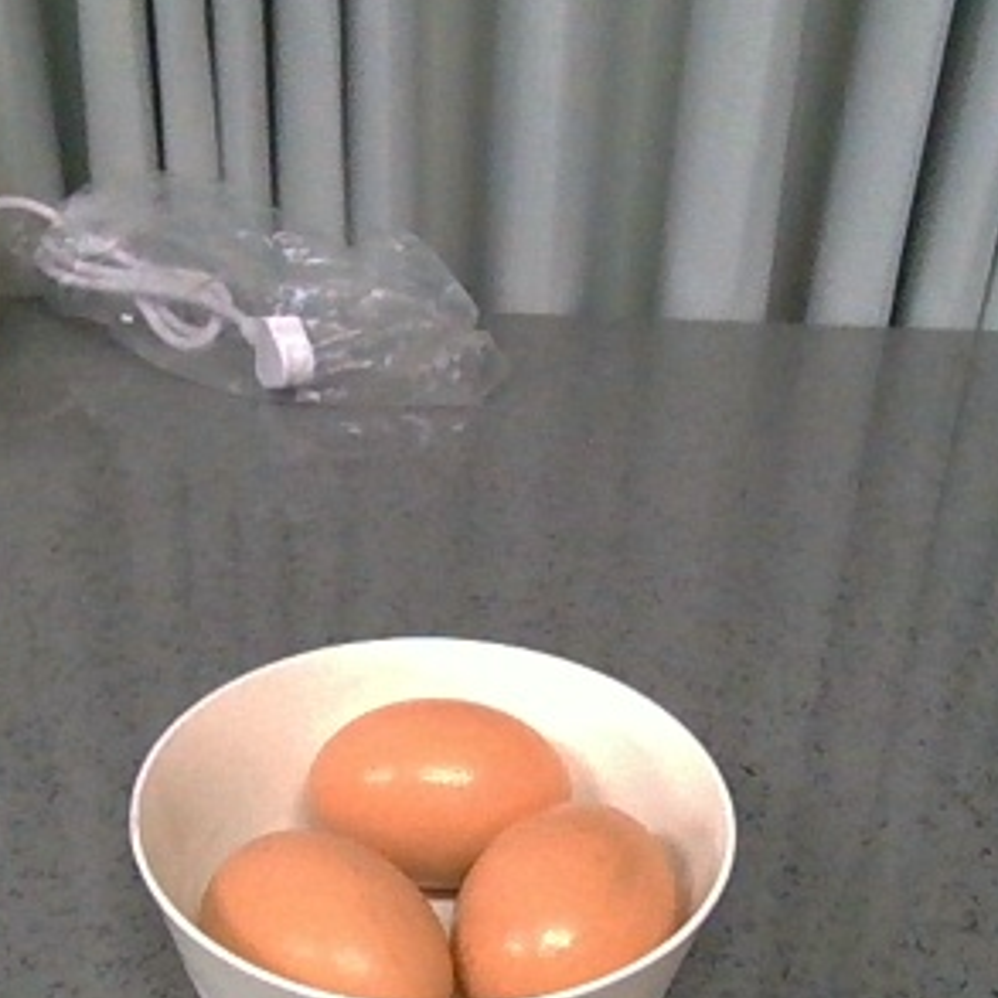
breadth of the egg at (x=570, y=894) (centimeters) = 4.3
